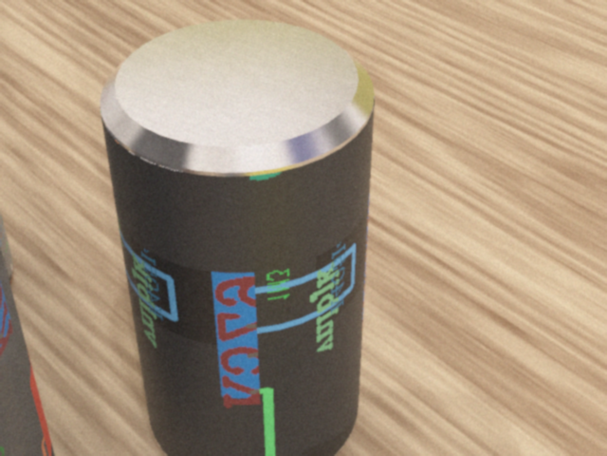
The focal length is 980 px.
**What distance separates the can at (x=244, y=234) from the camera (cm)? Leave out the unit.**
22.2

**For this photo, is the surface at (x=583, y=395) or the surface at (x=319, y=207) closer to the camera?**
surface at (x=319, y=207)

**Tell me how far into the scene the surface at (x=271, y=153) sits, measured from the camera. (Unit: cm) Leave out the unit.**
21.2

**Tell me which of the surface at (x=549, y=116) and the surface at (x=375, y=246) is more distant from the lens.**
surface at (x=549, y=116)

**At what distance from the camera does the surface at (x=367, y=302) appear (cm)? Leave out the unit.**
34.9

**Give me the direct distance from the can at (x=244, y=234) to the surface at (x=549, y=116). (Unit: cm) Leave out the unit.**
25.8

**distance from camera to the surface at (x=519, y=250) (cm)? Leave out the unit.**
37.1

